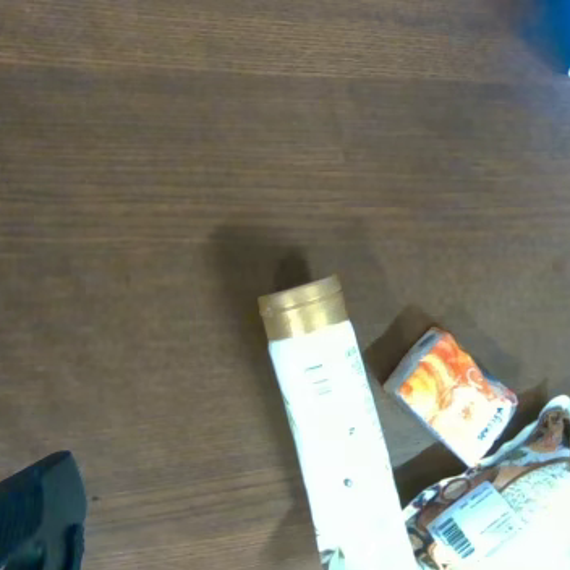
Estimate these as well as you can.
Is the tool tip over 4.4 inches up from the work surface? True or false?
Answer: True.
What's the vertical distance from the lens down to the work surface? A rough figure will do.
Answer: 13 inches.
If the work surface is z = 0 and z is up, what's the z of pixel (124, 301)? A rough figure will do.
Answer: 0 inches.
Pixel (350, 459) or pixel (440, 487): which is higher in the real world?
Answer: Pixel (350, 459).
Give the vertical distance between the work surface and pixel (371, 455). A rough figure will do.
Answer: 2 inches.
